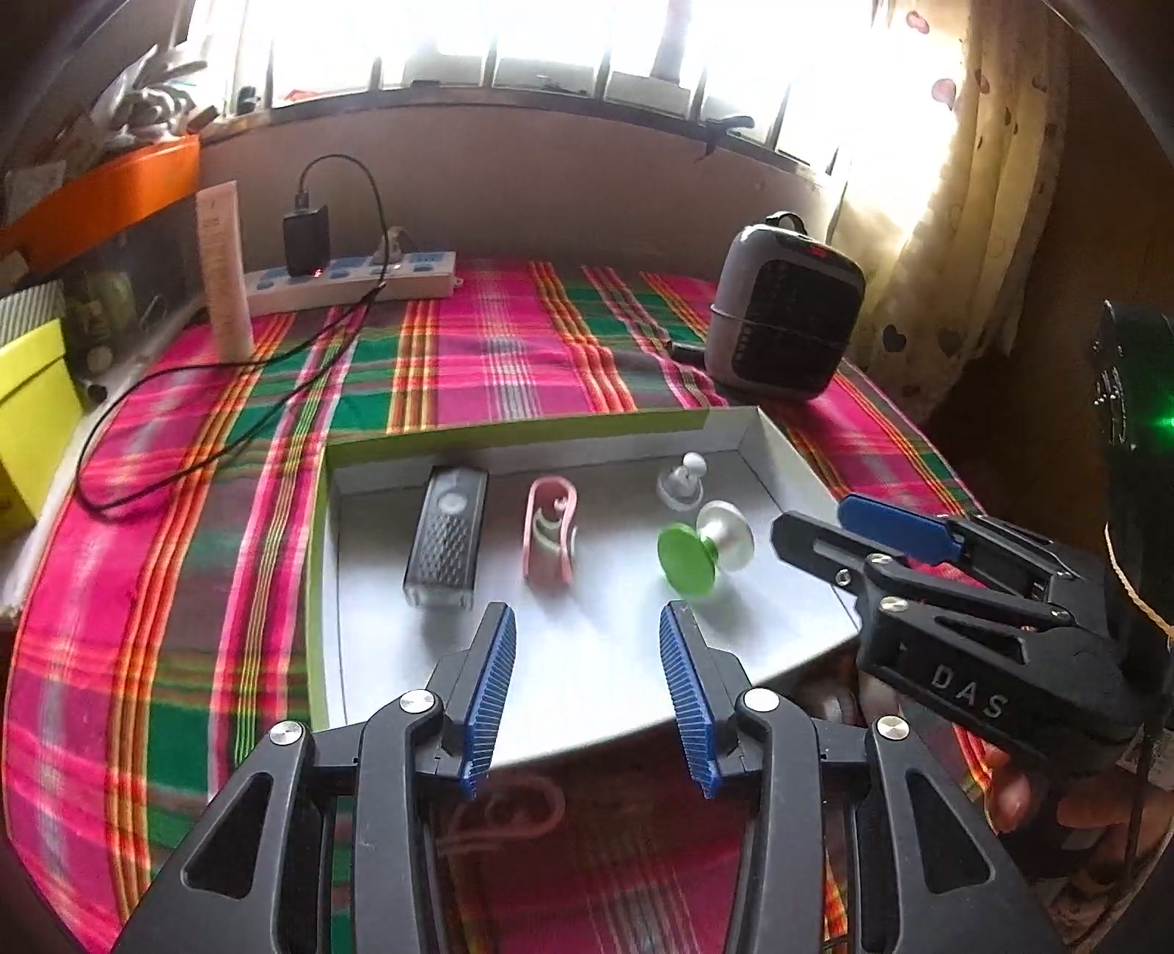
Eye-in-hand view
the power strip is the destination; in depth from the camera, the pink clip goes farther
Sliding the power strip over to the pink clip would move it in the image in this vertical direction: down.
